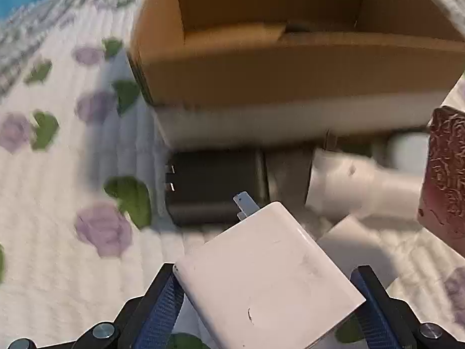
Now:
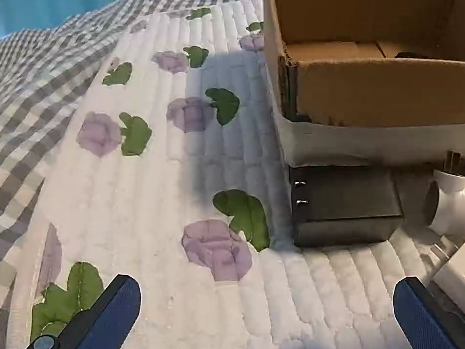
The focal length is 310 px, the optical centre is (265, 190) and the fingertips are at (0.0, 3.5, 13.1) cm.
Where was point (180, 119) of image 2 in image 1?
[85, 111]
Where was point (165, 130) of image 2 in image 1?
[70, 124]
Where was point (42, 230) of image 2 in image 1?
out of view
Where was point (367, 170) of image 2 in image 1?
[237, 153]
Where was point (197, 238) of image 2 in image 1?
[87, 220]
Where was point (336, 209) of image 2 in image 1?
[202, 191]
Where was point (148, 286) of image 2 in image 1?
[40, 260]
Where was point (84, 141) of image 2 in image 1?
[0, 140]
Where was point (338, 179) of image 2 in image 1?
[204, 162]
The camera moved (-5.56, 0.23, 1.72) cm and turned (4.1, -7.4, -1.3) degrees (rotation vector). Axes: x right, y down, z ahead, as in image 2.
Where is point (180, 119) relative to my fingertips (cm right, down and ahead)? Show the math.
In image 1: (85, 111)
Lens distortion: too large to triangulate
Depth ~ 23.5 cm
Right of the camera ~ -6.7 cm
Down from the camera ~ -5.7 cm
Offset = (right, down, depth) - fingertips = (-6.7, -5.7, 23.5) - (0.0, 3.5, 13.1) = (-6.7, -9.2, 10.4) cm
Between the fingers? no
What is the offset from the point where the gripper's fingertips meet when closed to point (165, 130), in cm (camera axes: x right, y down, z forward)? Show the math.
In image 1: (70, 124)
Lens distortion: too large to triangulate
Depth ~ 22.2 cm
Right of the camera ~ -7.5 cm
Down from the camera ~ -4.5 cm
Offset = (right, down, depth) - fingertips = (-7.5, -4.5, 22.2) - (0.0, 3.5, 13.1) = (-7.5, -8.0, 9.1) cm
Between the fingers? no
